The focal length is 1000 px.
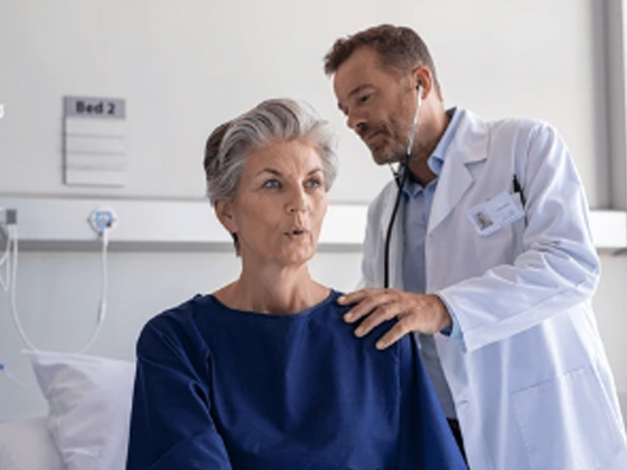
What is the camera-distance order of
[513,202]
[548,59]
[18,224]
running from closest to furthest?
[513,202] → [18,224] → [548,59]

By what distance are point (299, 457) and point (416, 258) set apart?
0.80m

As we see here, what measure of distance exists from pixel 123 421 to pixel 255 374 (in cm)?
70

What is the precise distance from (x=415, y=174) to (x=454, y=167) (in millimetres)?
126

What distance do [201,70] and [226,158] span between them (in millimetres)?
1271

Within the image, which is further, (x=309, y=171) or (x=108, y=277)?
(x=108, y=277)

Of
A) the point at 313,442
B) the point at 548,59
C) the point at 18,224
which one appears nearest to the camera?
the point at 313,442

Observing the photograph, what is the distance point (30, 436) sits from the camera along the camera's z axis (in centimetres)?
215

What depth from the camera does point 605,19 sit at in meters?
3.37

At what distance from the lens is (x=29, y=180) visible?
2.64 m

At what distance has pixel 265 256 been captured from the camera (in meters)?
1.63

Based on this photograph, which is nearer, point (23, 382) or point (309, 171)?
point (309, 171)

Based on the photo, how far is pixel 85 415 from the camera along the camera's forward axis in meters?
2.14

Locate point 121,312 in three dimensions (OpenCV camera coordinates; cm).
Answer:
(-53, 21, 274)

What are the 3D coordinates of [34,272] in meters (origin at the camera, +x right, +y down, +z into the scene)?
(-0.74, 0.10, 2.65)

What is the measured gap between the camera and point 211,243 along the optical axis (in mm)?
2764

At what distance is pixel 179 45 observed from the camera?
2.83 meters

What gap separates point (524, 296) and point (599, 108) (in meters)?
1.72

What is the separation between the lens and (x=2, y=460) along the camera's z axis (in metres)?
2.07

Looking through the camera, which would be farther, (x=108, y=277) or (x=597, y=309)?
(x=597, y=309)

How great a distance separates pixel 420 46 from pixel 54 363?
1.08 meters

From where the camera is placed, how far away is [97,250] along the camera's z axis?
2713 mm

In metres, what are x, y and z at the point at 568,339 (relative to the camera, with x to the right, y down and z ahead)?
(0.50, 0.21, 1.99)
